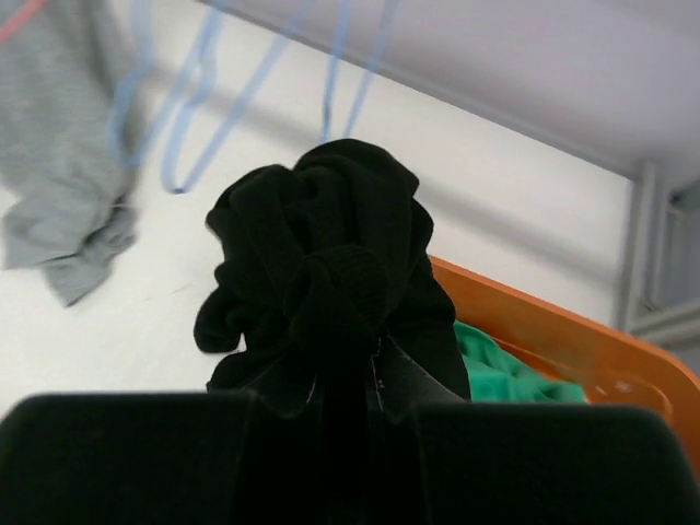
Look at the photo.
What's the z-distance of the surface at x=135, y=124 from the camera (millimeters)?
Roughly 640 mm from the viewpoint.
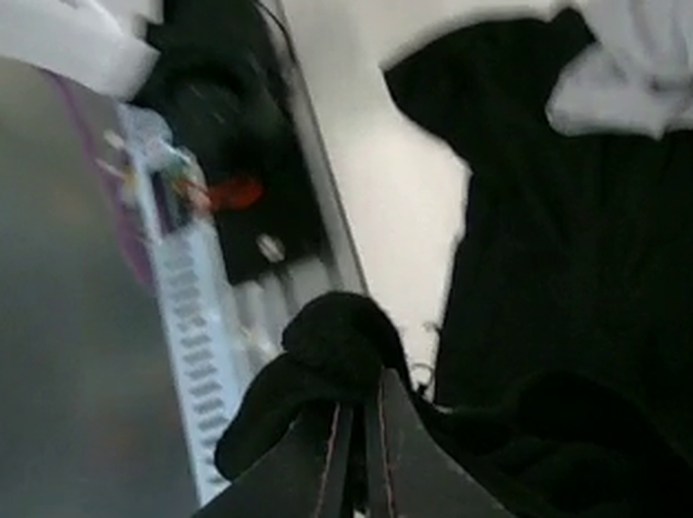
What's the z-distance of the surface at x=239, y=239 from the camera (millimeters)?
Roughly 540 mm from the viewpoint.
